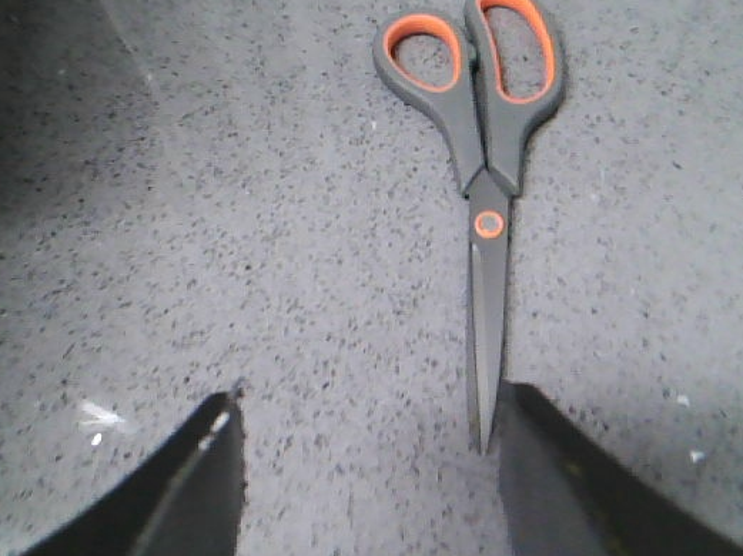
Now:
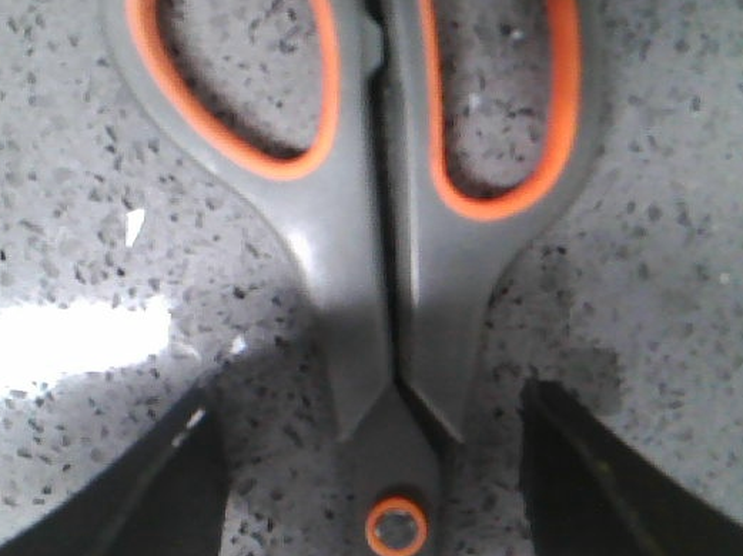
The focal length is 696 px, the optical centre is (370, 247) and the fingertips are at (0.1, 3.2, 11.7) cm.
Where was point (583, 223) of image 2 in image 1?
[567, 122]
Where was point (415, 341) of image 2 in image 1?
[493, 147]
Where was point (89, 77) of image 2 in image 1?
[362, 77]
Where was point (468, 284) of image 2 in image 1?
[514, 128]
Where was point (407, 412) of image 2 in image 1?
[490, 178]
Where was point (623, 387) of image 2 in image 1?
[595, 186]
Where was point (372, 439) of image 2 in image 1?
[476, 187]
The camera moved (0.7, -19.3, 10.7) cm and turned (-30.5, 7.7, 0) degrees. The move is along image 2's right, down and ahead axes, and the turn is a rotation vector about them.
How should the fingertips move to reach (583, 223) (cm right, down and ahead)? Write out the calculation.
Same point in image 1: (567, 122)
Lens distortion: small
Without the rotation = (567, 122) rotated by (30.5, -7.7, 0) degrees = (509, -338)
Disparity in y = -338 - 223 = -561 px
Pixels from centre = -338 - 247 = -585 px
Depth = (focal length · move down - pixels from centre · move ahead) / disparity = (696 · (-19.3) - (-585) · 10.7) / (-561) = (-13432.8 - (-6259.5)) / (-561) = -7173.3 / (-561) = 12.8 cm
Right of the camera = (x - centre x) · depth / focal length = (583 - 370) · 12.8 / 696 = 3.9 cm
Down from the camera = (y - centre y) · depth / focal length = (223 - 247) · 12.8 / 696 = -0.4 cm
Offset = (right, down, depth) - fingertips = (3.9, -0.4, 12.8) - (0.1, 3.2, 11.7) = (3.8, -3.6, 1.1) cm
Would the fingertips close on that exact spot? no
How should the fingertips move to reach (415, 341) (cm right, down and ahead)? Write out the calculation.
Same point in image 1: (493, 147)
Lens distortion: small
Without the rotation = (493, 147) rotated by (30.5, -7.7, 0) degrees = (415, -304)
Disparity in y = -304 - 341 = -645 px
Pixels from centre = -304 - 247 = -551 px
Depth = (focal length · move down - pixels from centre · move ahead) / disparity = (696 · (-19.3) - (-551) · 10.7) / (-645) = (-13432.8 - (-5895.7)) / (-645) = -7537.1 / (-645) = 11.7 cm
Right of the camera = (x - centre x) · depth / focal length = (415 - 370) · 11.7 / 696 = 0.8 cm
Down from the camera = (y - centre y) · depth / focal length = (341 - 247) · 11.7 / 696 = 1.6 cm
Offset = (right, down, depth) - fingertips = (0.8, 1.6, 11.7) - (0.1, 3.2, 11.7) = (0.7, -1.6, 0.0) cm
Would the fingertips close on that exact spot? maybe
